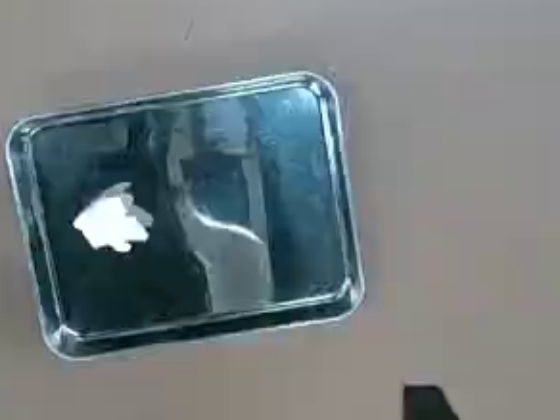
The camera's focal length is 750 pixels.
Prompt: How far from the camera would you say the surface at 507,317 is in centimeters? Tell me briefly.
Response: That's 64.6 cm.

Prompt: At what distance from the camera does the surface at 192,31 appear in centimeters? Tell me briefly.
Response: Maybe 57.6 cm.

Prompt: Using depth, how far is the surface at 54,37 from the tray located at 186,211 in centimeters? Tell me briefly.
Response: I'd say 17.5 cm.

Prompt: Guess how far the tray located at 186,211 is from the lens. Report lengths in centimeters. Tell me briefly.
Response: Close to 60.3 cm.

